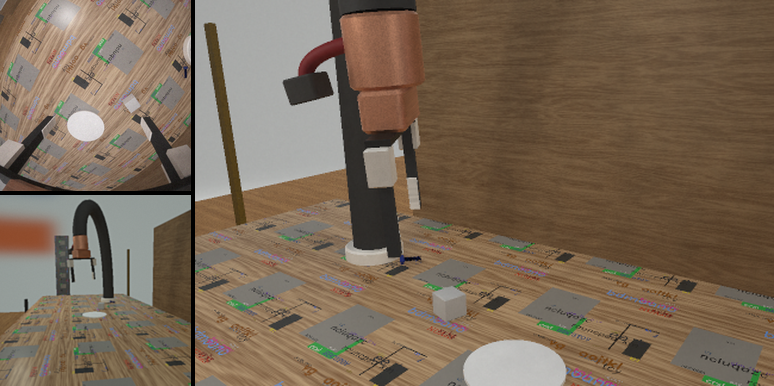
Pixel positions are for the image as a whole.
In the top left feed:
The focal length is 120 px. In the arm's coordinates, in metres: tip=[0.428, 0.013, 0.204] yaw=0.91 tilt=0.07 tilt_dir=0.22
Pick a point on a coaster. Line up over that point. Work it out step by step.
Coaster: pixel (85, 125)
Where the gripper would land: (97, 90)
Offset right in the image ~ -0.034 m
Offset up in the image ~ -0.096 m
Image right, in the arm's axes = (cos(yaw), sin(yaw)) = (cos(0.91), sin(0.91)) = (0.614, 0.790)
Image up, in the arm's axes = (-sin(yaw), cos(yaw)) = (-0.790, 0.614)
Move = offset right * image right + offset up * image up = -0.034 * (0.614, 0.790) + (-0.096) * (-0.790, 0.614) = (0.055, -0.086) m
New position = tip + move = (0.428, 0.013) + (0.055, -0.086) = (0.483, -0.073) m
Distance to move = sqrt(0.055**2 + (-0.086)**2) = 0.102 m
Lined up before moving (within 0.02 m)? 0.102 >= 0.02, so no
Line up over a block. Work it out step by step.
Block: pixel (131, 103)
Where the gripper would land: (97, 90)
Offset right in the image ~ 0.074 m
Offset up in the image ~ -0.024 m
Image right, in the arm's axes = (cos(yaw), sin(yaw)) = (cos(0.91), sin(0.91)) = (0.614, 0.790)
Image up, in the arm's axes = (-sin(yaw), cos(yaw)) = (-0.790, 0.614)
Move = offset right * image right + offset up * image up = 0.074 * (0.614, 0.790) + (-0.024) * (-0.790, 0.614) = (0.064, 0.044) m
New position = tip + move = (0.428, 0.013) + (0.064, 0.044) = (0.492, 0.057) m
Distance to move = sqrt(0.064**2 + 0.044**2) = 0.078 m
Lined up before moving (within 0.02 m)? 0.078 >= 0.02, so no
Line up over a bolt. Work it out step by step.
Bolt: pixel (185, 71)
Where the gripper would land: (97, 90)
Offset right in the image ~ 0.239 m
Offset up in the image ~ 0.046 m
Image right, in the arm's axes = (cos(yaw), sin(yaw)) = (cos(0.91), sin(0.91)) = (0.614, 0.790)
Image up, in the arm's axes = (-sin(yaw), cos(yaw)) = (-0.790, 0.614)
Move = offset right * image right + offset up * image up = 0.239 * (0.614, 0.790) + 0.046 * (-0.790, 0.614) = (0.110, 0.217) m
New position = tip + move = (0.428, 0.013) + (0.110, 0.217) = (0.538, 0.230) m
Distance to move = sqrt(0.110**2 + 0.217**2) = 0.243 m
Lined up before moving (within 0.02 m)? 0.243 >= 0.02, so no
